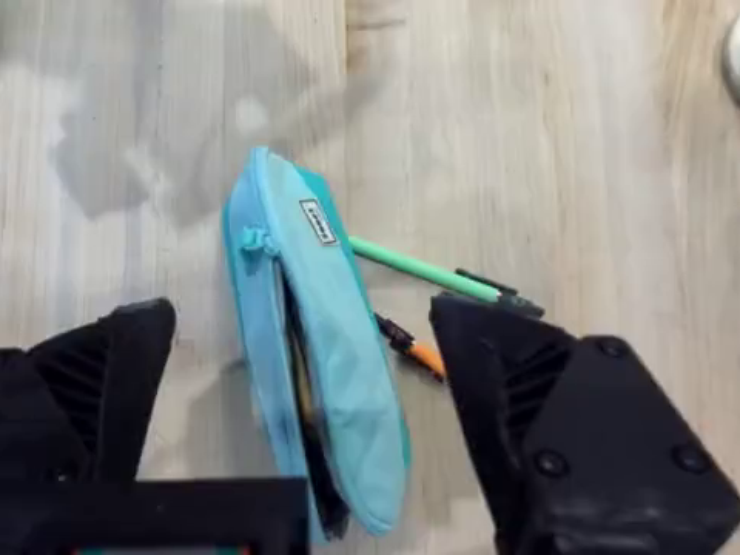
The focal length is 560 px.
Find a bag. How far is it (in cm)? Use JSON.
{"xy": [326, 395], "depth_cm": 29.8}
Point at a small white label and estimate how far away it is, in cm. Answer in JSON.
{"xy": [312, 207], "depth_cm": 35.6}
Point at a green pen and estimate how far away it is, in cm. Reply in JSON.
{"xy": [373, 248], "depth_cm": 38.8}
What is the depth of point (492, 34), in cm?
41.8
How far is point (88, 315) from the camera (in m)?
0.394
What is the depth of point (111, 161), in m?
0.411
